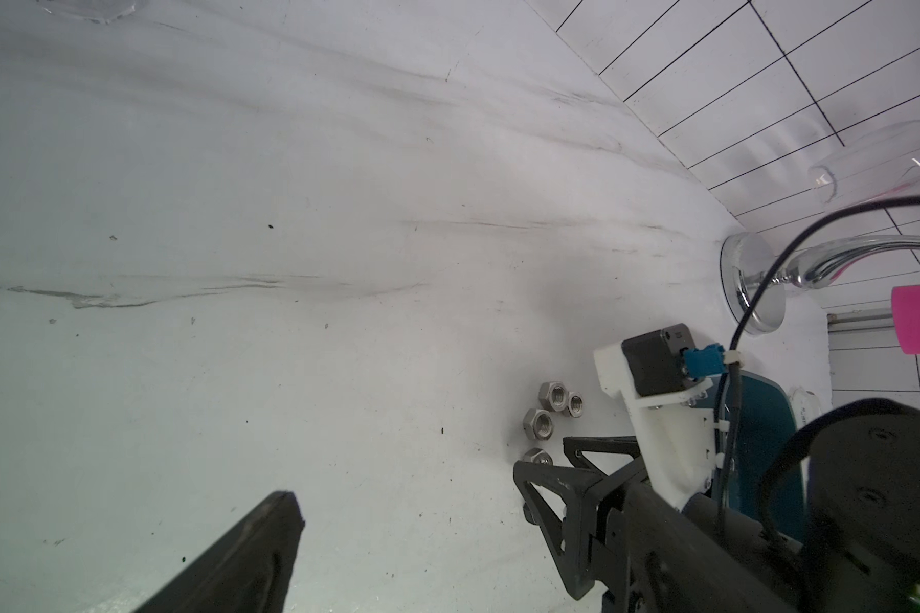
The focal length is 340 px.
range to the small silver nut at [538, 426]: 298 millimetres
sideways offset of the small silver nut at [538, 426] from fingertips: right 81 millimetres
